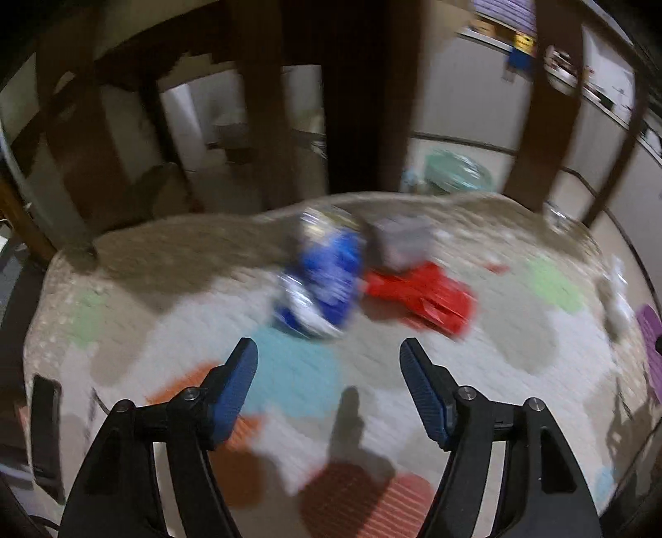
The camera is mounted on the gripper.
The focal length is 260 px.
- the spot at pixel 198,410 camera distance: 6.3cm
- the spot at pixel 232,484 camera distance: 11.8cm
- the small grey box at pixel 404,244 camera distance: 19.1cm
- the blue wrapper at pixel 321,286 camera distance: 18.0cm
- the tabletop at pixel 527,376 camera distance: 15.1cm
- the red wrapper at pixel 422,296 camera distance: 18.7cm
